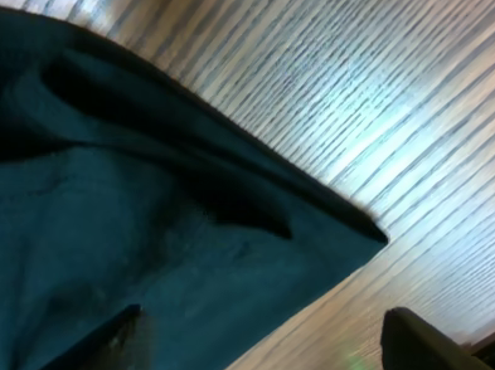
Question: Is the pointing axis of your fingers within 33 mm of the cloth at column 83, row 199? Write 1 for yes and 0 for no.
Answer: 0

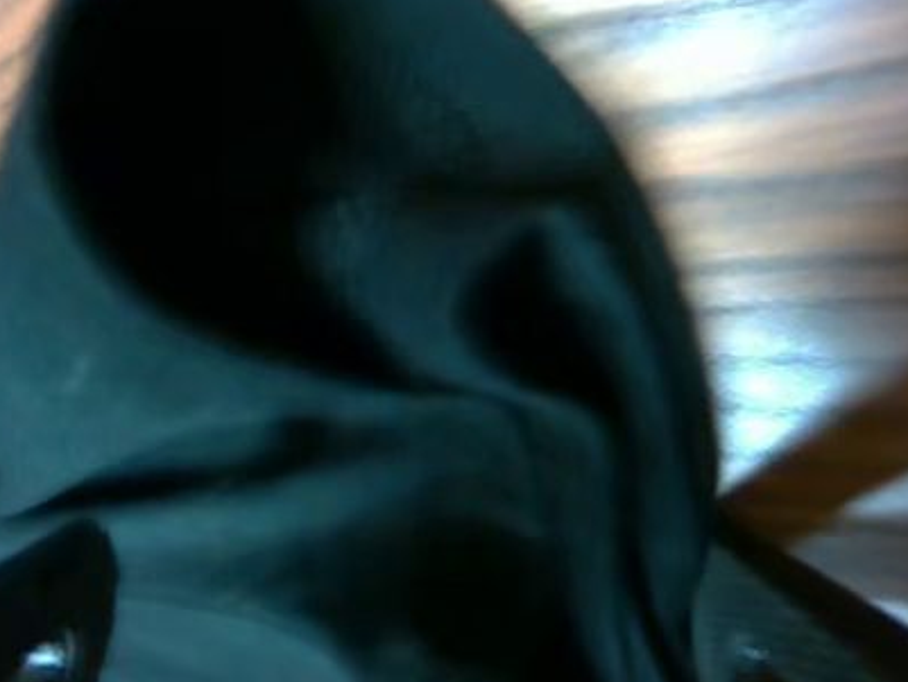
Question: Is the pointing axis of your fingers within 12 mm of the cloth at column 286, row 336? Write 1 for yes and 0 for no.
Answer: 0

